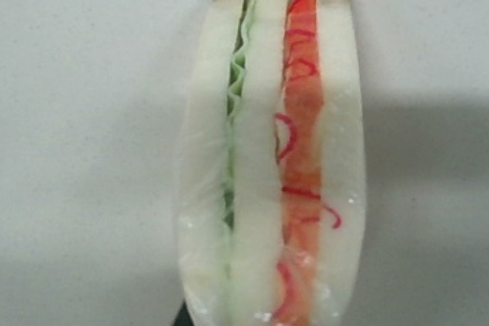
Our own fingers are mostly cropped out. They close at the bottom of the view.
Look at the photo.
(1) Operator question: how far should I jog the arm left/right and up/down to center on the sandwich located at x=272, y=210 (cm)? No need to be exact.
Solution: right by 0 cm, up by 4 cm
